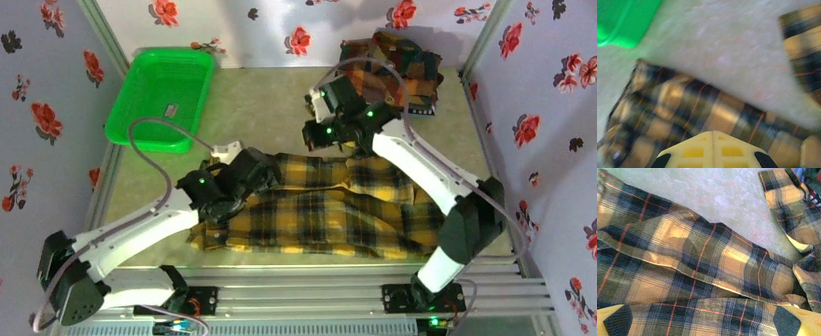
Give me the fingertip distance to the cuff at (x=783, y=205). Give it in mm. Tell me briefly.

It measures 386 millimetres.

